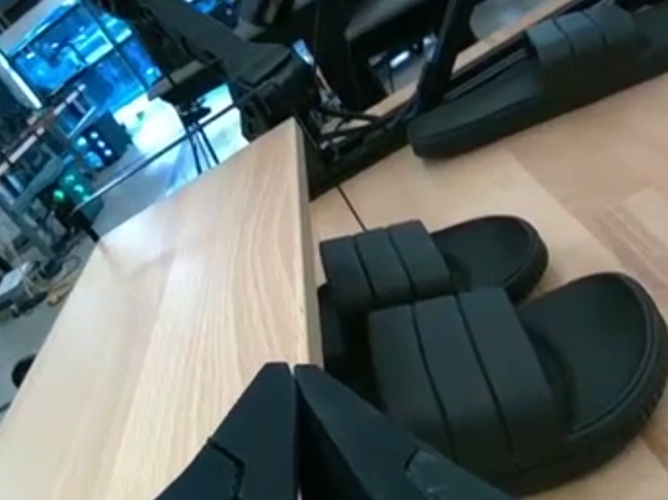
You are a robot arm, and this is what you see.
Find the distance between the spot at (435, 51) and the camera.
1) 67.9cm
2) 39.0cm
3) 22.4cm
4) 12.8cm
1
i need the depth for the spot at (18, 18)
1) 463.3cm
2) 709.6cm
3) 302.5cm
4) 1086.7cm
1
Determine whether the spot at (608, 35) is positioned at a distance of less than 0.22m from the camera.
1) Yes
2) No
2
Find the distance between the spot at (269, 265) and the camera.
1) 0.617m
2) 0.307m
2
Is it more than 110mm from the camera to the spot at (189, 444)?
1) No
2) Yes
2
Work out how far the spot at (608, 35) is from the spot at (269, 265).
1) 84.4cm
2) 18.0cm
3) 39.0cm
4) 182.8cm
3
